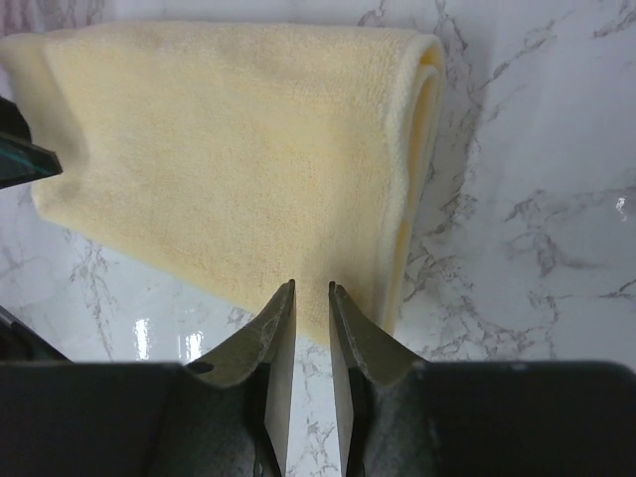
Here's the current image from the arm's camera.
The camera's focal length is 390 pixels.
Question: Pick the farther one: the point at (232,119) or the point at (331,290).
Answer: The point at (232,119).

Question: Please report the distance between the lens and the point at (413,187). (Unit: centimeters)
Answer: 13.2 cm.

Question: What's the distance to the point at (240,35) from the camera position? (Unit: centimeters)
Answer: 14.6 cm.

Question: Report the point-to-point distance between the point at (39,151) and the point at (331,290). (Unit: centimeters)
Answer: 18.8 cm.

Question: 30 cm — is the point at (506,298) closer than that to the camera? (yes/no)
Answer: Yes.

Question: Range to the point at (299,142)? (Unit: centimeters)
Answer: 14.5 cm.

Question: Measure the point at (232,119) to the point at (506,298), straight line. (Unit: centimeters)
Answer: 12.6 cm.

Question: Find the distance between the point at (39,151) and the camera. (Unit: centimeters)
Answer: 21.3 cm.

